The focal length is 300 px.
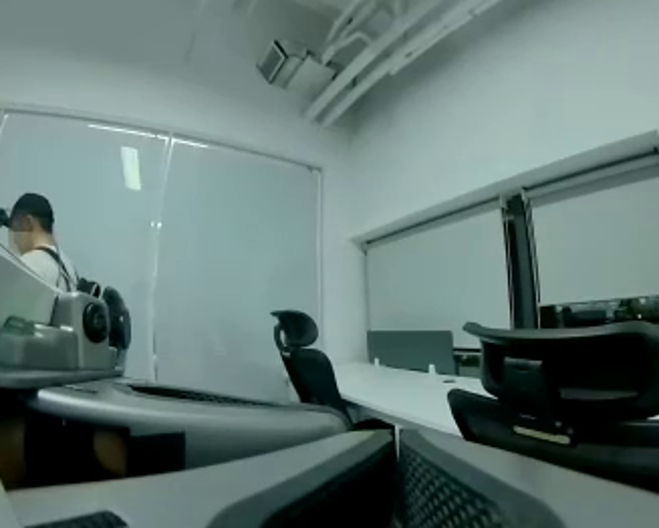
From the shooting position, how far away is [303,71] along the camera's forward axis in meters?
2.317

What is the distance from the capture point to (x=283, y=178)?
7.910ft

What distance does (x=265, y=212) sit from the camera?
230.1 cm

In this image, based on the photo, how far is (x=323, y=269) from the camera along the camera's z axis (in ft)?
7.924

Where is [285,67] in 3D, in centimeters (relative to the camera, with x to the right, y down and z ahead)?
(-41.2, -158.2, 230.3)

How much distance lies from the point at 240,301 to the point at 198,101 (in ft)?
4.954

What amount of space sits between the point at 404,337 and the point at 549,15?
2069 millimetres

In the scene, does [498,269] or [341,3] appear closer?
[498,269]

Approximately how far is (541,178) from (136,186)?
7.933 feet

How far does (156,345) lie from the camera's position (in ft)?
5.990

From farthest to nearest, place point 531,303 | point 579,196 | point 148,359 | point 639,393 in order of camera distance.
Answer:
1. point 148,359
2. point 531,303
3. point 579,196
4. point 639,393

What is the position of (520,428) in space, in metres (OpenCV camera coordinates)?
(0.275, 0.247, 0.354)

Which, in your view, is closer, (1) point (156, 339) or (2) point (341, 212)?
(1) point (156, 339)

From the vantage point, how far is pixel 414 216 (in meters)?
1.963

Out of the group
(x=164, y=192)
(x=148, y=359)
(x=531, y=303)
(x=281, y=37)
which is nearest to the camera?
(x=531, y=303)

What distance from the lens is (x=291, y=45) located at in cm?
222.6

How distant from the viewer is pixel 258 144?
2.336m

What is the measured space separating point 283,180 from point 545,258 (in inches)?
76.10

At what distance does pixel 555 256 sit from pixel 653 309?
1.754 ft

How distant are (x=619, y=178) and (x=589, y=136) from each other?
25.8 cm

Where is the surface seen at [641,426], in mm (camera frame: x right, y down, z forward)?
(379, 205, 223)

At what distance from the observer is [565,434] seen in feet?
0.962

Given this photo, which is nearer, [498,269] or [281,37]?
[498,269]
